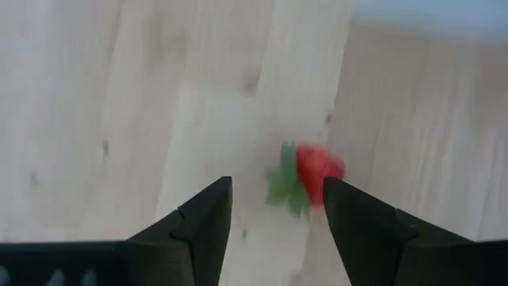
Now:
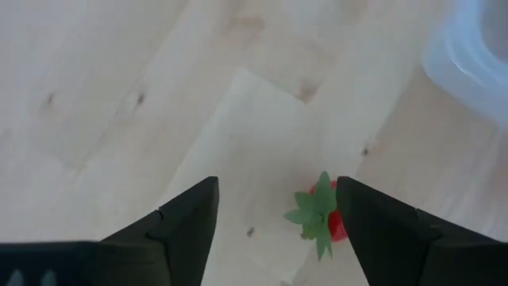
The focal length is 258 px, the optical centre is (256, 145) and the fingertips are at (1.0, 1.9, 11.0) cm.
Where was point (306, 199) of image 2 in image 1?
[277, 173]
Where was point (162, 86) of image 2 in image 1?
[119, 129]
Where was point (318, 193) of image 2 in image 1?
[286, 163]
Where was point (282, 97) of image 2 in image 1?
[228, 97]
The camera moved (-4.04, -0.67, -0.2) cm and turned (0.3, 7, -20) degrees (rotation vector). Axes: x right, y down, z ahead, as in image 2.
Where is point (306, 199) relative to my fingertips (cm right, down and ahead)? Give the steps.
In image 1: (277, 173)
Lens distortion: small
Corrected for the turn = (277, 173) rotated by (-0.3, -7, 20) degrees = (235, 174)
Shift in x = 235 − 306 = -71 px
Pixels from centre = 235 − 256 = -21 px
Depth = (focal length × move right − pixels from centre × move ahead) ÷ shift = (258 × (-4.04) − (-21) × (-0.2)) ÷ (-71) = (-1042.32 − 4.2) ÷ (-71) = -1046.52 ÷ (-71) = 14.7 cm
Right of the camera = (x − centre x) × depth ÷ focal length = (306 − 256) × 14.7 ÷ 258 = 2.8 cm
Down from the camera = (y − centre y) × depth ÷ focal length = (199 − 145) × 14.7 ÷ 258 = 3.1 cm
From the fingertips = (right, down, depth) − fingertips = (2.8, 3.1, 14.7) − (1.0, 1.9, 11.0) = (1.8, 1.2, 3.7) cm
Is that point where the fingertips would close? no
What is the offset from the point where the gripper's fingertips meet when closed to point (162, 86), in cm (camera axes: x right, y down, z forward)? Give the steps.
In image 1: (119, 129)
Lens distortion: small
Corrected for the turn = (119, 129) rotated by (-0.3, -7, 20) degrees = (91, 74)
Shift in x = 91 − 162 = -71 px
Pixels from centre = 91 − 256 = -165 px
Depth = (focal length × move right − pixels from centre × move ahead) ÷ shift = (258 × (-4.04) − (-165) × (-0.2)) ÷ (-71) = (-1042.32 − 33) ÷ (-71) = -1075.32 ÷ (-71) = 15.1 cm
Right of the camera = (x − centre x) × depth ÷ focal length = (162 − 256) × 15.1 ÷ 258 = -5.5 cm
Down from the camera = (y − centre y) × depth ÷ focal length = (86 − 145) × 15.1 ÷ 258 = -3.5 cm
From the fingertips = (right, down, depth) − fingertips = (-5.5, -3.5, 15.1) − (1.0, 1.9, 11.0) = (-6.5, -5.4, 4.1) cm
Is that point where the fingertips would close? no
